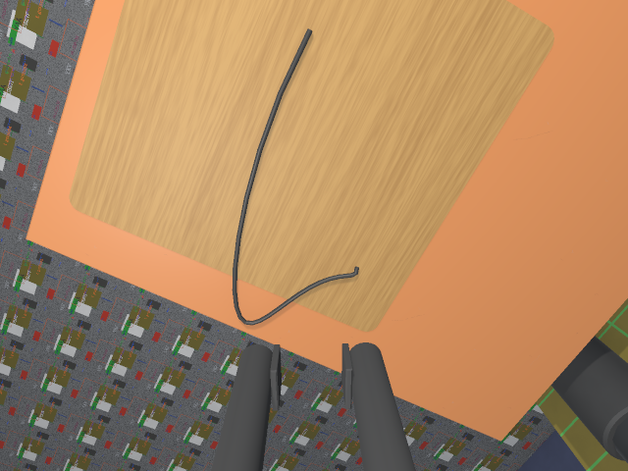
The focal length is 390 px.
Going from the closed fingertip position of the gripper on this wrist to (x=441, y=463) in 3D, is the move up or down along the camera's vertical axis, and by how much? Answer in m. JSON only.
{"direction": "down", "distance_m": 0.903}

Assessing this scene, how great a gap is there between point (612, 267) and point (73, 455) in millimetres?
1943

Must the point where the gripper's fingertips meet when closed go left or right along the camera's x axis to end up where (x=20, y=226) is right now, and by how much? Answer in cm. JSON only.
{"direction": "left", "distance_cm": 94.2}

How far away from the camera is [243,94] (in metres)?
0.323

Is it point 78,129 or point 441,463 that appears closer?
point 78,129

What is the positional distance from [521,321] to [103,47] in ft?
1.512

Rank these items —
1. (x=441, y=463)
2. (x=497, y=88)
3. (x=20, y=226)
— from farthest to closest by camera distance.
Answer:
1. (x=441, y=463)
2. (x=20, y=226)
3. (x=497, y=88)

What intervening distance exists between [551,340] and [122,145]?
465 mm

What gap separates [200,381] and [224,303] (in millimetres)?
1213

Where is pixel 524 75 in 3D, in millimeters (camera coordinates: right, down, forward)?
(174, -133, 320)

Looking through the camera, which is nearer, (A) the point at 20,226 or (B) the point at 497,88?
(B) the point at 497,88

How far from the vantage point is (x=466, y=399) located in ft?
1.423

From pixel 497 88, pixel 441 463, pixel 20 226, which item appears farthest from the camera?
pixel 441 463

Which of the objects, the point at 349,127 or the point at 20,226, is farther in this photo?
the point at 20,226

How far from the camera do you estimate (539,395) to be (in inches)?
17.04

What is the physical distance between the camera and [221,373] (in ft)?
4.730

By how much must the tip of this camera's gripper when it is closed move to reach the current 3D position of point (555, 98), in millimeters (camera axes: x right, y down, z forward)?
(205, -161, 190)

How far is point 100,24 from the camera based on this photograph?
0.304 metres

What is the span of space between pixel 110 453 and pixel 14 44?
1.498m

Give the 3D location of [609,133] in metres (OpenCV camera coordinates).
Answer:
(0.258, -0.089, 0.337)

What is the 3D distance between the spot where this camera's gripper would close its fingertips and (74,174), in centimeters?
31.3

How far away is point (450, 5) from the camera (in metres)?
0.302

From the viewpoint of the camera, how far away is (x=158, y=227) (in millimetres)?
361

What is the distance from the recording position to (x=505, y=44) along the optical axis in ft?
1.024

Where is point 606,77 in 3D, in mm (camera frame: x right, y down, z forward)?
(244, -132, 322)

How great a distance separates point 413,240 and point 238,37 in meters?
0.232

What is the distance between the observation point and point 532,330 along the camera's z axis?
1.325 feet
